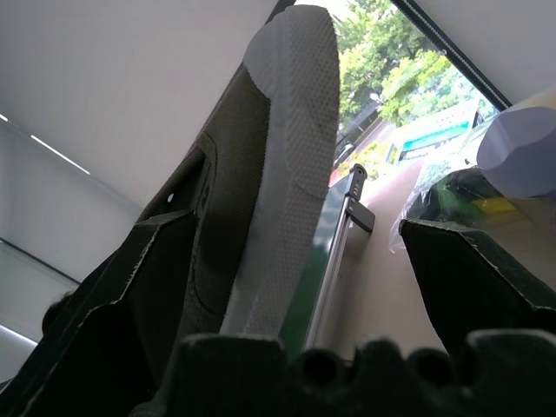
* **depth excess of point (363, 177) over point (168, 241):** 0.645 m
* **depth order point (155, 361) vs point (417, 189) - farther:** Point (417, 189)
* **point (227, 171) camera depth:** 0.106 m
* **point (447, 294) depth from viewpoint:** 0.080 m
